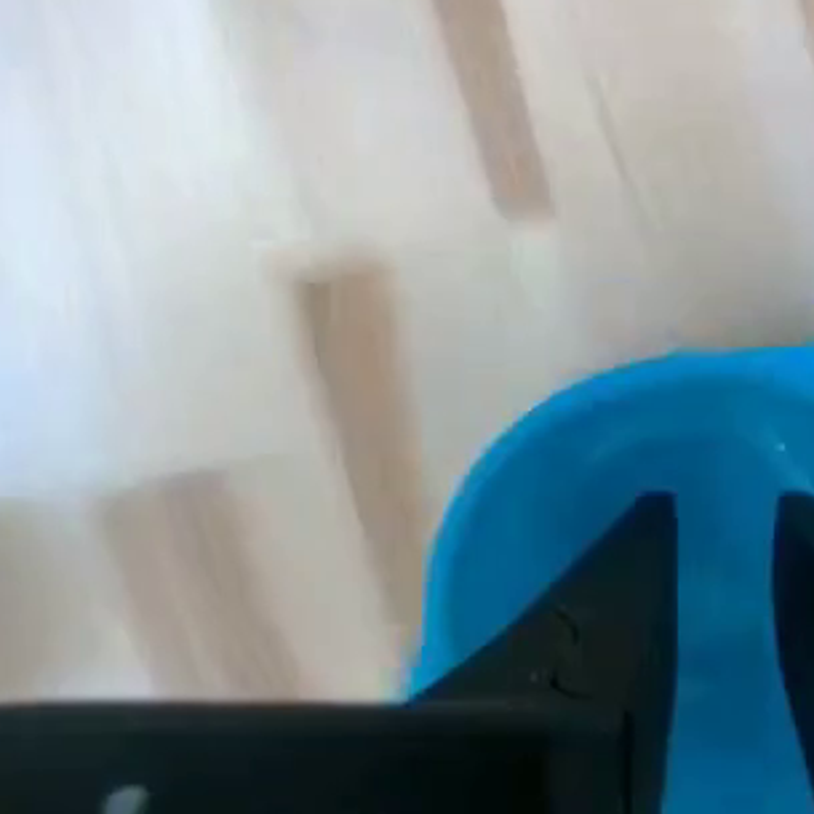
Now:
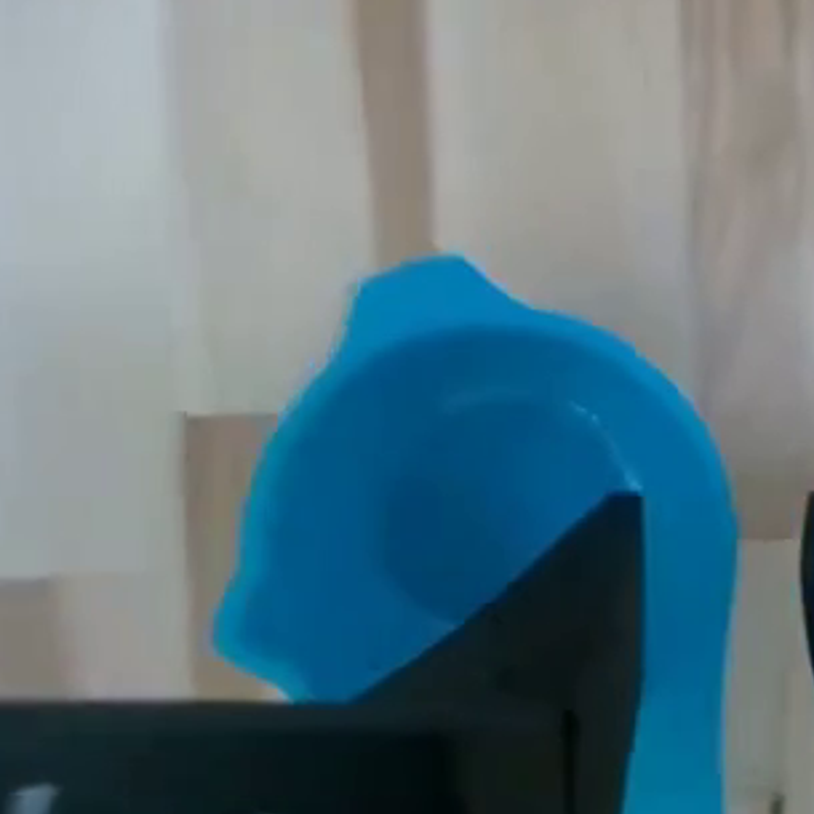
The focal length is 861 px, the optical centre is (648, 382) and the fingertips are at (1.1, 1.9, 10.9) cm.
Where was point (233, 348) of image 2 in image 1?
[332, 206]
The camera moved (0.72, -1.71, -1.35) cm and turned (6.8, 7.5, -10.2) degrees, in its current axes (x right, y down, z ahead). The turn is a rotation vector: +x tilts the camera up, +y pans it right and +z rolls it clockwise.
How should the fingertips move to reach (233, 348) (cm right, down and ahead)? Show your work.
Same point in image 1: (332, 206)
Lens distortion: small
With the camera's turn undone = (332, 206) rotated by (-6.8, -7.5, 10.2) degrees = (235, 238)
Shift in y = 238 - 348 = -110 px
Pixels from centre = 238 - 382 = -144 px
Depth = (focal length × move down - pixels from centre × move ahead) / shift = (861 × (-1.71) - (-144) × (-1.35)) / (-110) = (-1472.31 - 194.4) / (-110) = -1666.71 / (-110) = 15.2 cm
Right of the camera = (x - centre x) × depth / focal length = (233 - 648) × 15.2 / 861 = -7.3 cm
Down from the camera = (y - centre y) × depth / focal length = (348 - 382) × 15.2 / 861 = -0.6 cm
Offset = (right, down, depth) - fingertips = (-7.3, -0.6, 15.2) - (1.1, 1.9, 10.9) = (-8.4, -2.5, 4.3) cm
Between the fingers? no
